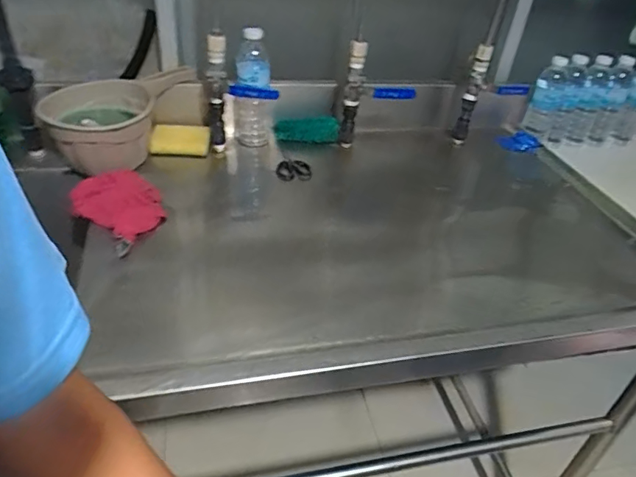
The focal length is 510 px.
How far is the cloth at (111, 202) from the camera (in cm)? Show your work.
Endpoints: (71, 207), (163, 207)
Actual size ≈ 13.8 cm
Size in the image = 163 - 71 = 92 px
Distance from the camera = focal length × actual size / size in the image = 510 × 13.8 / 92 = 76.5 cm
